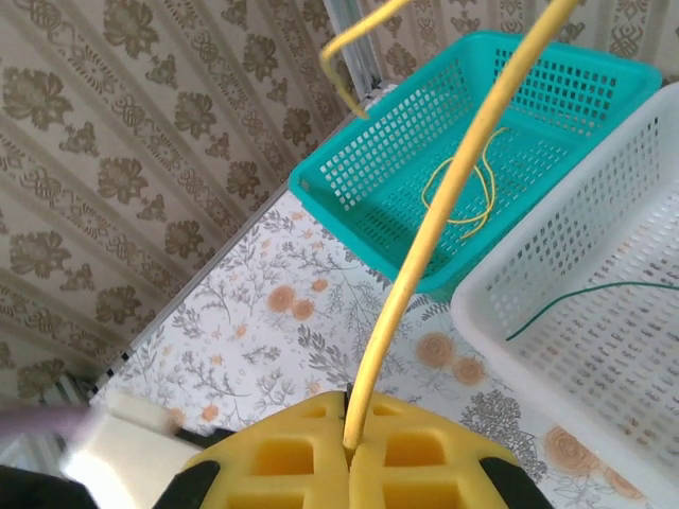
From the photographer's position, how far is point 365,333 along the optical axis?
0.478 meters

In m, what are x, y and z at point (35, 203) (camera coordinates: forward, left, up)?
(0.507, 0.380, 0.063)

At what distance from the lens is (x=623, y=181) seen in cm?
40.2

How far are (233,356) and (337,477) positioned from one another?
1.619 feet

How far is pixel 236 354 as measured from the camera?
0.525 m

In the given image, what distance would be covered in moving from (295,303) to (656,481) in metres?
0.393

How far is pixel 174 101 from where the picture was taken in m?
0.581

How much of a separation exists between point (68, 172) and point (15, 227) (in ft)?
0.298

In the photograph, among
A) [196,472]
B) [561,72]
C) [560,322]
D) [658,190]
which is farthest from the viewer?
[561,72]

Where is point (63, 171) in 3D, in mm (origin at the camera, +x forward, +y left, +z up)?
(515, 352, 104)

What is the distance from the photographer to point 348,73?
789 mm

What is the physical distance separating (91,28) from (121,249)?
0.950 ft

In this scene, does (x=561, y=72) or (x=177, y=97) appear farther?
(x=177, y=97)

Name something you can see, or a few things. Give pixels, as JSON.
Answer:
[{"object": "yellow cable", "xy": [424, 256]}]

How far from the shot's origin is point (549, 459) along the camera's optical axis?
1.143 ft

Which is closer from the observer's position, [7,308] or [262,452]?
[262,452]

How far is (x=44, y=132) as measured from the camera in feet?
1.596

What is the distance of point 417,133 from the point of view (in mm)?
581
